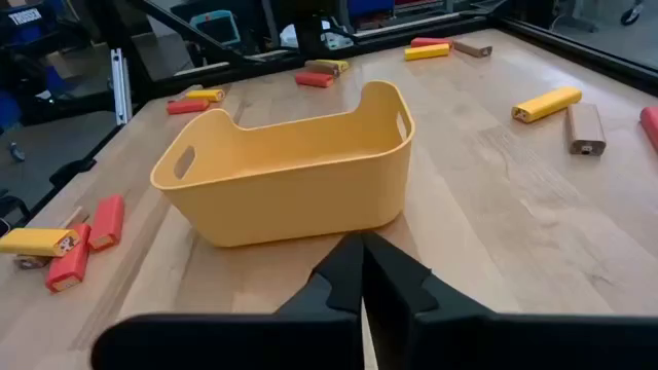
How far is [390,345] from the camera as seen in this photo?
7.2cm

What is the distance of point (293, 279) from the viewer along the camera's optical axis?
0.806 feet

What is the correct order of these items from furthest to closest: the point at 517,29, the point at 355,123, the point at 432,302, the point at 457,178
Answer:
the point at 517,29 > the point at 355,123 > the point at 457,178 > the point at 432,302

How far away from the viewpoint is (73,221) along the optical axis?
354mm

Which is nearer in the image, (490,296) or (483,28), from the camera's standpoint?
(490,296)

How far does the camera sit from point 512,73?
1.520 feet

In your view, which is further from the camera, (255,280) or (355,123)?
(355,123)

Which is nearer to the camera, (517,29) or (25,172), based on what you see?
(517,29)

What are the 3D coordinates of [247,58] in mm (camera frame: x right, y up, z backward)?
(-169, 260, -671)

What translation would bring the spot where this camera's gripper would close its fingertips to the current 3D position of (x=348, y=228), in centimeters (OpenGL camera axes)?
(0.3, -1.5, -15.4)

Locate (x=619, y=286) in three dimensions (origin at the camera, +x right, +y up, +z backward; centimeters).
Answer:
(17.1, -5.9, -19.5)

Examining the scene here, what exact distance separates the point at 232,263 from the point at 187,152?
127 millimetres

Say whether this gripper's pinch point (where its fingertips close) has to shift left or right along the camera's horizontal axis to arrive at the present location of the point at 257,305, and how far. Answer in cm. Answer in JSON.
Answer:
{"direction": "left", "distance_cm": 6.2}

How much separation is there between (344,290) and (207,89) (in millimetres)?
694

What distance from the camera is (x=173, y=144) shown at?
11.40 inches

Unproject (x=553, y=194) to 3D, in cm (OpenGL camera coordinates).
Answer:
(17.9, -0.7, -26.4)

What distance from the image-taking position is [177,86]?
685mm

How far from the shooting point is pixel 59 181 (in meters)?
0.459

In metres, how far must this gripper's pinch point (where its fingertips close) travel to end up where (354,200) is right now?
0.132

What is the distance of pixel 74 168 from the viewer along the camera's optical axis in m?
0.473

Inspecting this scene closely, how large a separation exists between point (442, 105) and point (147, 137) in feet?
1.461

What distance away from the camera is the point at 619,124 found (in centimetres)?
32.1

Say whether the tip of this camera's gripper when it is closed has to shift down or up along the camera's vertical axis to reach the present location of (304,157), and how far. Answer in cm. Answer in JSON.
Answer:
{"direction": "up", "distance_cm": 5.0}

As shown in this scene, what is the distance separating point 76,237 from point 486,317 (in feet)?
1.234

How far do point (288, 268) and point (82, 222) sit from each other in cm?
26.4

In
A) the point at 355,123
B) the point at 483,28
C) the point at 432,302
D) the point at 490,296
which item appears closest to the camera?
the point at 432,302

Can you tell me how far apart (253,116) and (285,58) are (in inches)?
8.88
